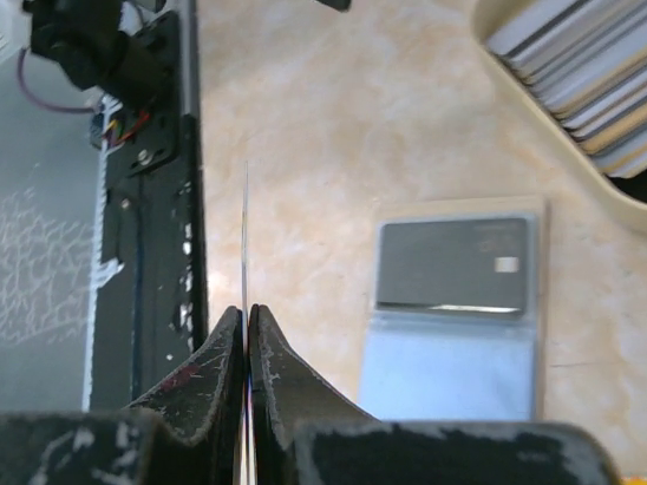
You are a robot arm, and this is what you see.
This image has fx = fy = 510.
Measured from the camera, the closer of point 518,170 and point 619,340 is point 619,340.
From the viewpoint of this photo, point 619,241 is 28.7 centimetres away.
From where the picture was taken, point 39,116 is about 64.4 centimetres away.
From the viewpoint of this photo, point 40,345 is 48.7 centimetres away.
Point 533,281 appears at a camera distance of 29.1 centimetres.
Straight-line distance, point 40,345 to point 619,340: 48.8 centimetres.
